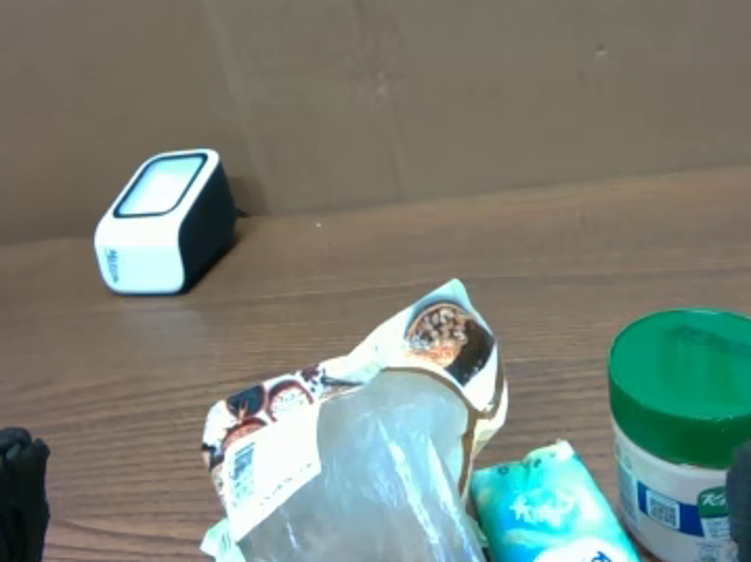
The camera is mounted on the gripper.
How far does the hand need to go straight ahead to be even with the green cap? Report lengths in inches. Format: JSON
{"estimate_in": 5.3}
How far does the hand need to go straight ahead to be even with the teal packet? Report lengths in inches. Format: JSON
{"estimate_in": 4.3}
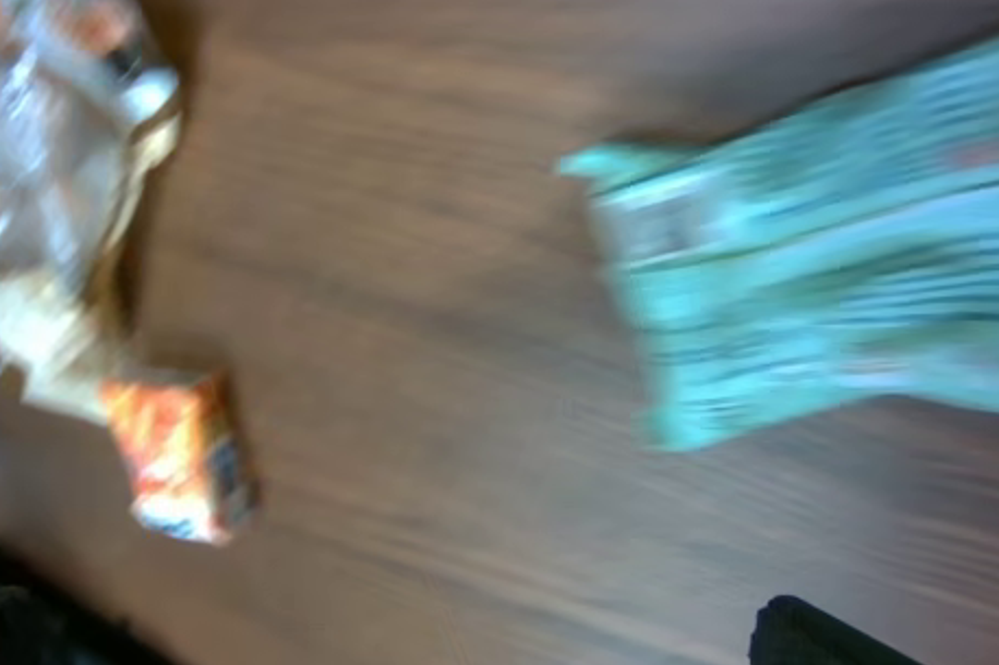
How far does the hand need to go straight ahead to be even with the pale teal crinkly printed wrapper? Report lengths in inches. Format: JSON
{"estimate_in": 2.4}
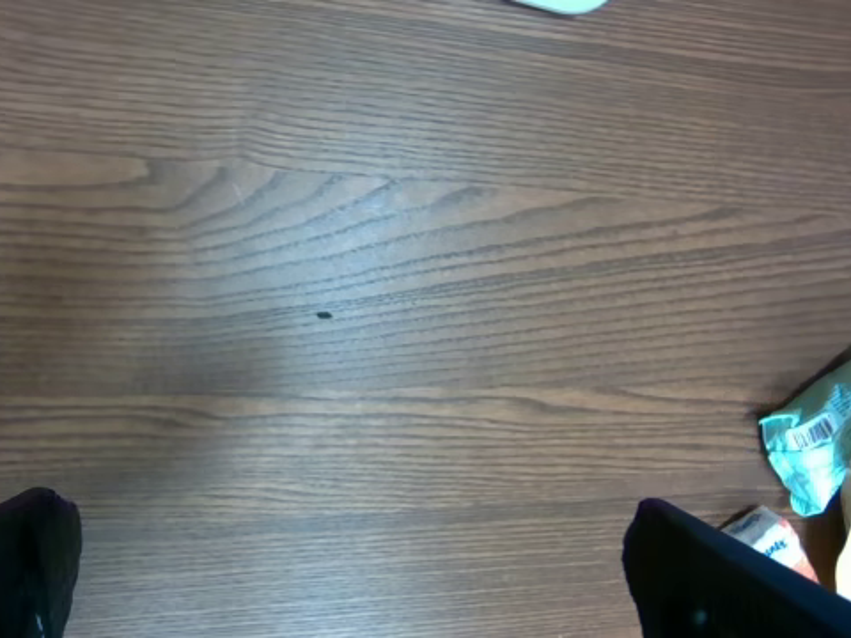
How far does the hand need to go straight ahead to be even with the teal packet? Report lengths in inches. Format: JSON
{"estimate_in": 9.3}
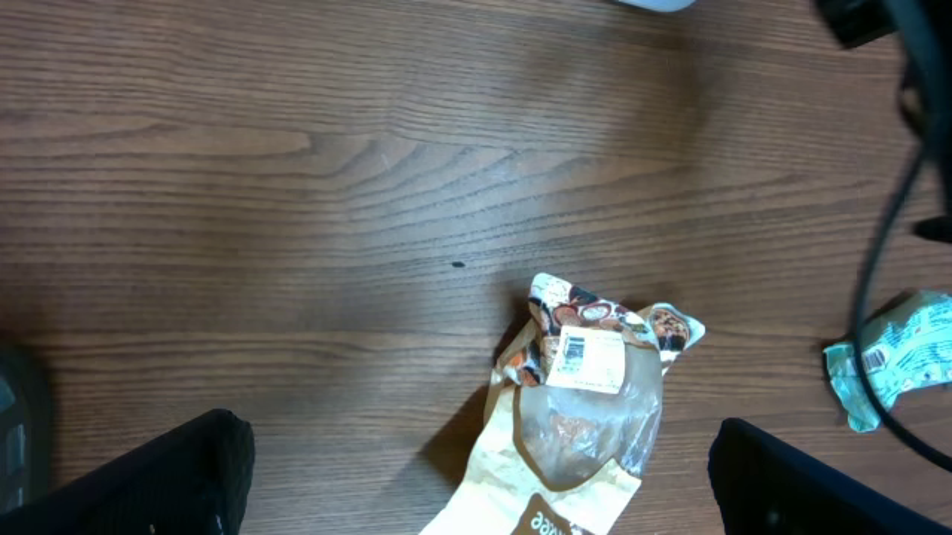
How far does the hand need to go straight ahead to be even with the teal packet? Report lengths in inches. Format: JSON
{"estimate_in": 9.7}
